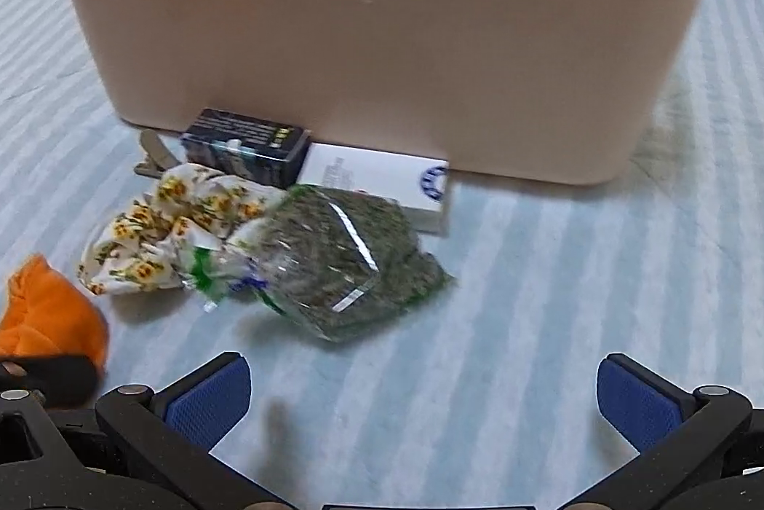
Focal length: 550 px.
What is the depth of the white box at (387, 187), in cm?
22.7
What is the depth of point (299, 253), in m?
0.178
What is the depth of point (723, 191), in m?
0.252
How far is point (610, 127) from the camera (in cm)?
21.1
